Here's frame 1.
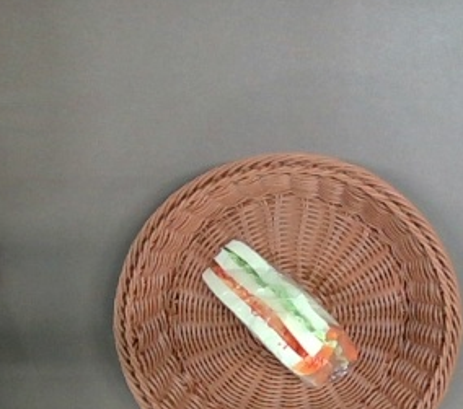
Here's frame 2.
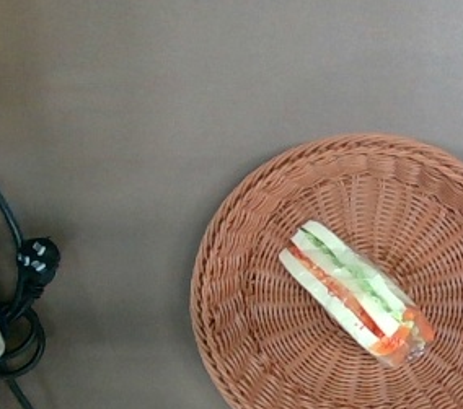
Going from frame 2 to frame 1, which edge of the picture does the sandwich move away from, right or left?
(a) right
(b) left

a

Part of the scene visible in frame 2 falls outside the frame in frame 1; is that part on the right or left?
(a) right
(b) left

b

